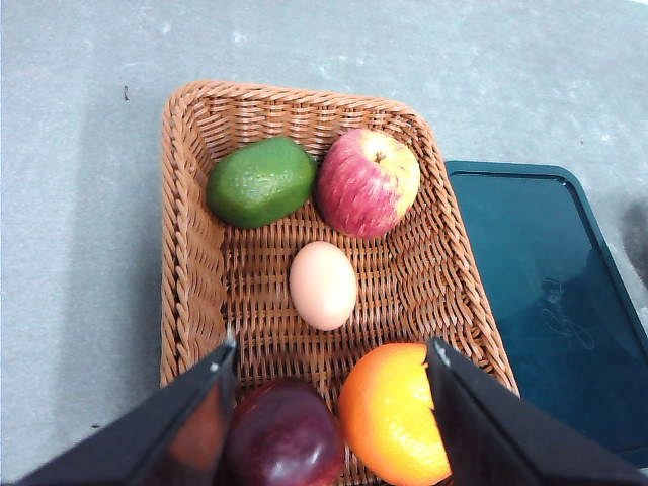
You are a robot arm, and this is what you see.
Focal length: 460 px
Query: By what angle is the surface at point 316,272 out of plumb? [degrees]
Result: 68
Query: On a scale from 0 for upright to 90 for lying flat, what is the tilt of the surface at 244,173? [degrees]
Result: 68
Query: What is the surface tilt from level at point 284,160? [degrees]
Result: 18
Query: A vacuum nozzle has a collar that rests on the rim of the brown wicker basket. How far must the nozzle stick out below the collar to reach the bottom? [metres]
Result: 0.05
